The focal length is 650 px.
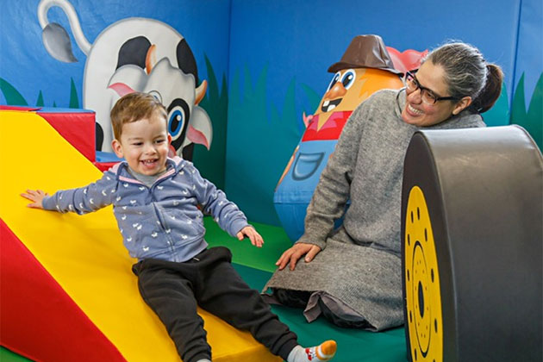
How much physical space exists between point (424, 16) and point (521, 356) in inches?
91.5

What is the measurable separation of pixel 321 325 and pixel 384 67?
1314 mm

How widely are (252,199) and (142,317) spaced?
7.91ft

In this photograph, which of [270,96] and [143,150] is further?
[270,96]

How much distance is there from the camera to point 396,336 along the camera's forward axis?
2.14 meters

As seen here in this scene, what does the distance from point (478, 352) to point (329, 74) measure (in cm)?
262

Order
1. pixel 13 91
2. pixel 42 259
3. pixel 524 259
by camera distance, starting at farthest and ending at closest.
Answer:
pixel 13 91
pixel 42 259
pixel 524 259

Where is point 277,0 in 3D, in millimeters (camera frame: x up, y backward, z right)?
(1084, -3900, 34)

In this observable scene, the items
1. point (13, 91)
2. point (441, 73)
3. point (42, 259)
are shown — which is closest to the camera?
point (42, 259)

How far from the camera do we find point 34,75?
308 cm

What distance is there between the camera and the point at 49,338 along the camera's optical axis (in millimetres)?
1696

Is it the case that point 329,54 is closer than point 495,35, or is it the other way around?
point 495,35

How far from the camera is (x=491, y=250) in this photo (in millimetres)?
1272

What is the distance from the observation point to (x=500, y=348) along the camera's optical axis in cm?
127

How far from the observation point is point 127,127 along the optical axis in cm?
177

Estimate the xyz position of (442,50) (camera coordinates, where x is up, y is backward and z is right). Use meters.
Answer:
(0.42, -2.11, 0.55)

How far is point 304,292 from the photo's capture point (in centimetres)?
232

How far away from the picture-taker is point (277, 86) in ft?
12.9

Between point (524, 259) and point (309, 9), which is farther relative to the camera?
point (309, 9)

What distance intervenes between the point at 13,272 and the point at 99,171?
0.61 meters

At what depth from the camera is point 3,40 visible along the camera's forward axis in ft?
9.60

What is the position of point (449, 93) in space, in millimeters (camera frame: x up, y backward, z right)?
(284, -2109, 578)

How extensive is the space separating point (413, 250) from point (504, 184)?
16.0 inches
